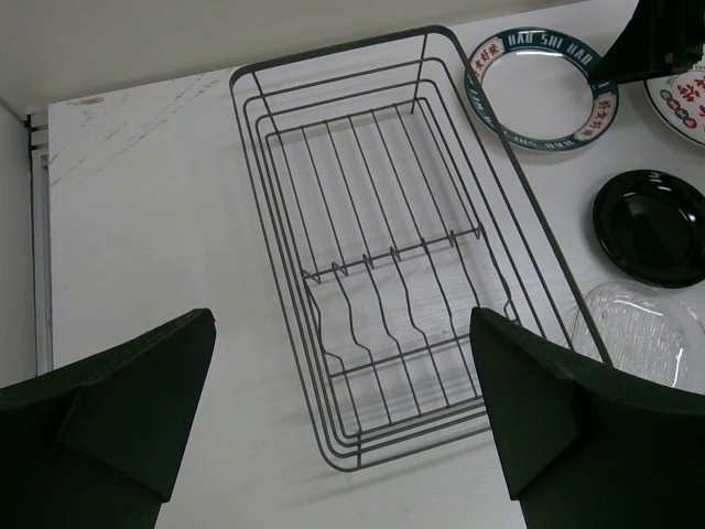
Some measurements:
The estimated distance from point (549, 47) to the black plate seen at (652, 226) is 28 cm.
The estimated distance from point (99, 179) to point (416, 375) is 45 cm.
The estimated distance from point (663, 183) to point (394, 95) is 35 cm.
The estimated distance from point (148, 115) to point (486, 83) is 45 cm.
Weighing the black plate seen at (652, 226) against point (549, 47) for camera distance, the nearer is the black plate seen at (652, 226).
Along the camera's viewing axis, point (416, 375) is 45 cm out.
